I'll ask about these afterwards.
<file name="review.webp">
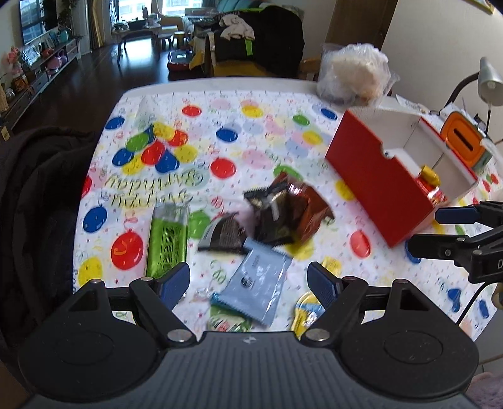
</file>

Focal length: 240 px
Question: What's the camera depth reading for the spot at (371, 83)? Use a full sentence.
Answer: The distance between the lens and the spot at (371, 83) is 453 millimeters.

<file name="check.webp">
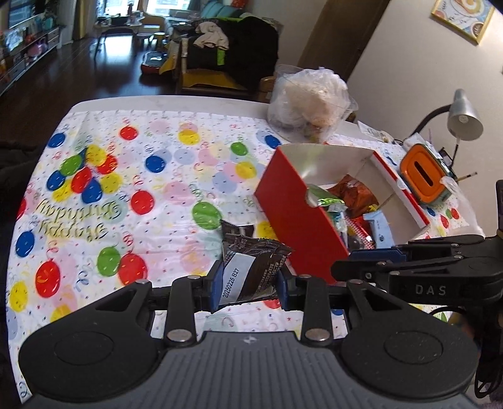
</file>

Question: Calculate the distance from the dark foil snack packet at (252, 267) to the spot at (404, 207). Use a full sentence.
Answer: The distance separating the dark foil snack packet at (252, 267) and the spot at (404, 207) is roughly 432 millimeters.

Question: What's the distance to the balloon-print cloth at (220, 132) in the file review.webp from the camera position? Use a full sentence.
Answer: Seen from the camera, the balloon-print cloth at (220, 132) in the file review.webp lies at a depth of 414 millimeters.

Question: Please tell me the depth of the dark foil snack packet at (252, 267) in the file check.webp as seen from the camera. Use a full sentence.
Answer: Along the camera's viewing axis, the dark foil snack packet at (252, 267) in the file check.webp is 125 millimeters out.

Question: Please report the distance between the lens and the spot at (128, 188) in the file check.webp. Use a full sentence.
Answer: The spot at (128, 188) in the file check.webp is at a depth of 339 millimeters.

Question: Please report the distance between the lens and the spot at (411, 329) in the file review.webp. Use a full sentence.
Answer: The spot at (411, 329) in the file review.webp has a depth from the camera of 53 millimeters.

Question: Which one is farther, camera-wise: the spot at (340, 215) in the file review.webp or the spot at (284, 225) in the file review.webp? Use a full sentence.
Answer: Of the spot at (340, 215) in the file review.webp and the spot at (284, 225) in the file review.webp, the one farther from the camera is the spot at (340, 215) in the file review.webp.

